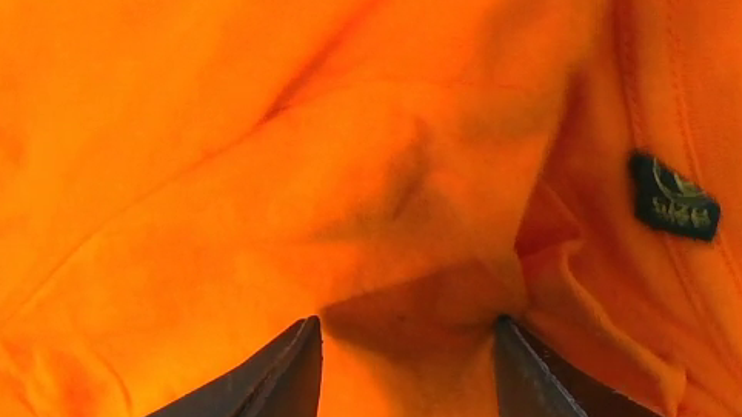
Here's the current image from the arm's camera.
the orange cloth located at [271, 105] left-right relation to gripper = Left
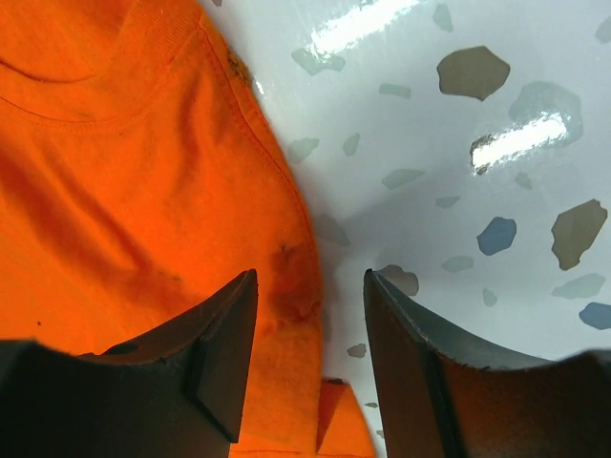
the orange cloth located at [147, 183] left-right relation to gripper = Left
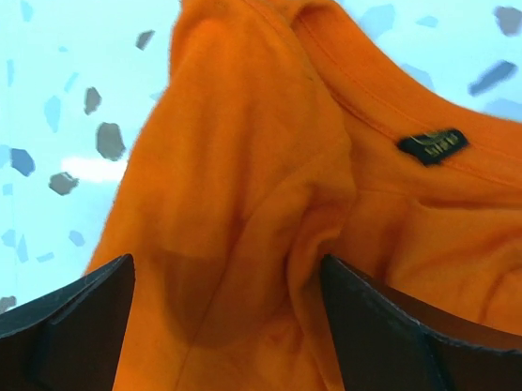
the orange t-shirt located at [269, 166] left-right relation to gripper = Right
